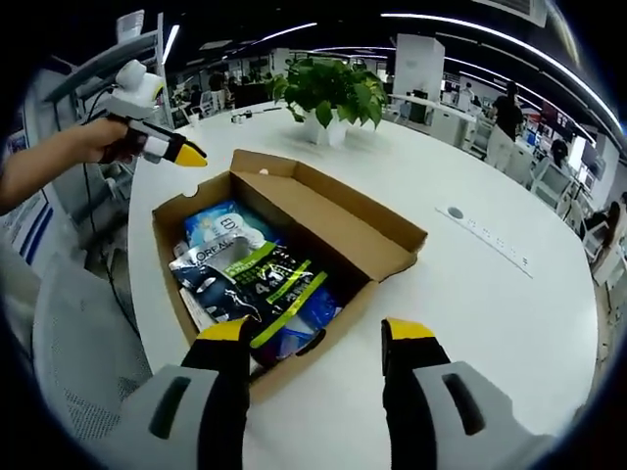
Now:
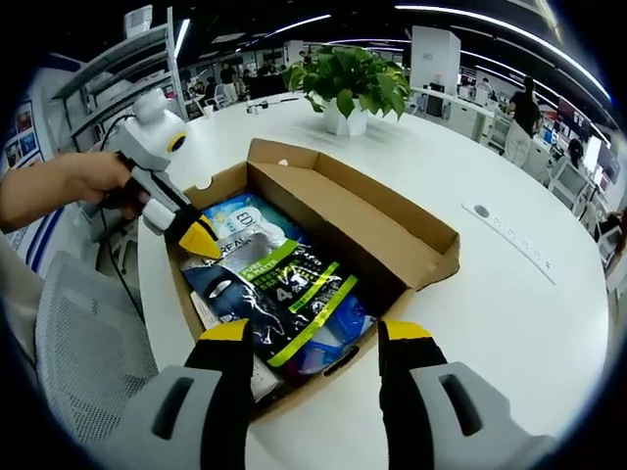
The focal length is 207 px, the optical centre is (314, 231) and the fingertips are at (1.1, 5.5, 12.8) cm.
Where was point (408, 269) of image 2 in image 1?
[373, 264]
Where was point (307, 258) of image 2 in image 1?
[283, 257]
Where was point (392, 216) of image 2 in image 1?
[364, 220]
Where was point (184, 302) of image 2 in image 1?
[174, 297]
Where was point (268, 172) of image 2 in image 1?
[250, 181]
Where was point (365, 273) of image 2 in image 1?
[334, 269]
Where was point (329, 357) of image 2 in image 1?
[303, 343]
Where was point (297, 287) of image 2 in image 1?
[274, 282]
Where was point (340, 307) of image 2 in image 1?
[311, 299]
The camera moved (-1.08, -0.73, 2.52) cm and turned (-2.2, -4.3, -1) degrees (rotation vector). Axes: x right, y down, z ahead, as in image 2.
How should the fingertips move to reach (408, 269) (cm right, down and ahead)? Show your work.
In image 1: (373, 264)
Lens distortion: too large to triangulate
Depth ≈ 16.5 cm
Right of the camera ≈ 8.1 cm
Down from the camera ≈ 3.3 cm
Offset = (right, down, depth) − fingertips = (8.1, 3.3, 16.5) − (1.1, 5.5, 12.8) = (7.0, -2.2, 3.7) cm
Between the fingers? no
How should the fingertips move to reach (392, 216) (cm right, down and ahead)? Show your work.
In image 1: (364, 220)
Lens distortion: too large to triangulate
Depth ≈ 29.9 cm
Right of the camera ≈ 11.8 cm
Down from the camera ≈ -2.2 cm
Offset = (right, down, depth) − fingertips = (11.8, -2.2, 29.9) − (1.1, 5.5, 12.8) = (10.7, -7.7, 17.1) cm
Between the fingers? no
